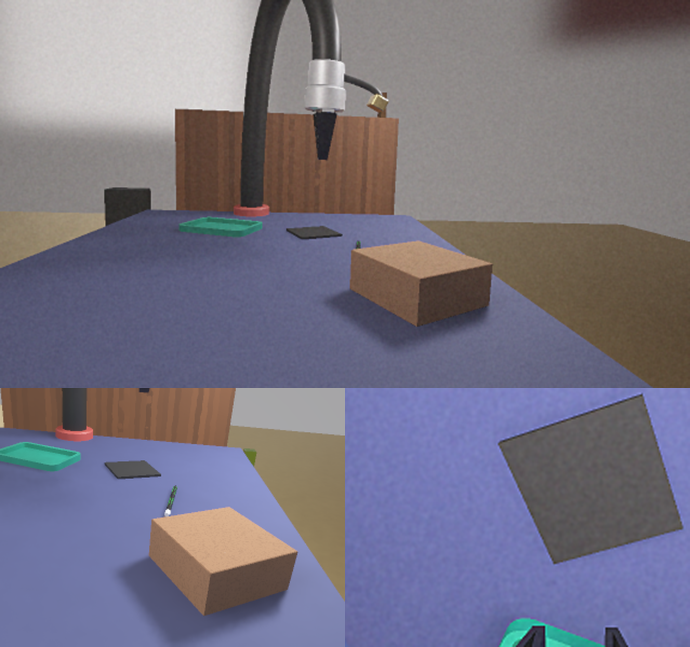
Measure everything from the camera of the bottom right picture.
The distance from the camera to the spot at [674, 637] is 32 centimetres.
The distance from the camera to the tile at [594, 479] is 27 centimetres.
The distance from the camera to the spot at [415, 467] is 30 centimetres.
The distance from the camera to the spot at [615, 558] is 30 centimetres.
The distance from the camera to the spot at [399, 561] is 33 centimetres.
